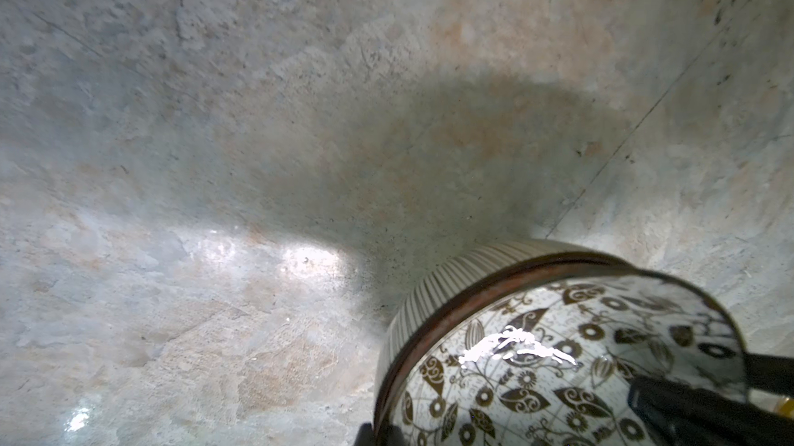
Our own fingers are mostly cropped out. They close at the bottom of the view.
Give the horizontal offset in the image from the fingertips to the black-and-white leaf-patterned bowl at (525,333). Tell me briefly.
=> Should be 7.0 cm to the right.
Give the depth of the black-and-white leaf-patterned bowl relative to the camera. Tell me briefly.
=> 14.0 cm, roughly.
